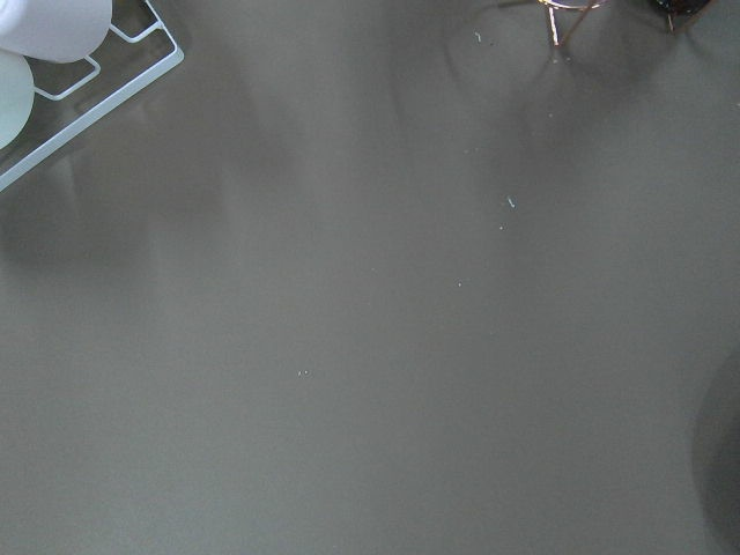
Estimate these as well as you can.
The distance between the camera and the point at x=189, y=528 comes out to 40.1 cm.
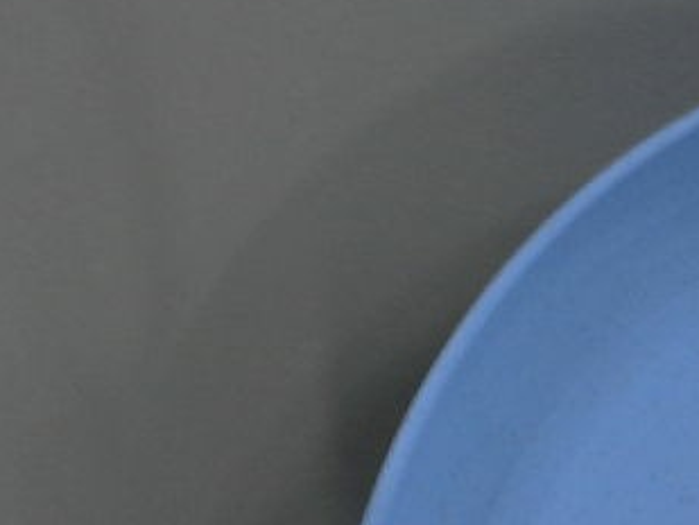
The distance between the camera and the point at x=166, y=281 comes out to 17.2 cm.
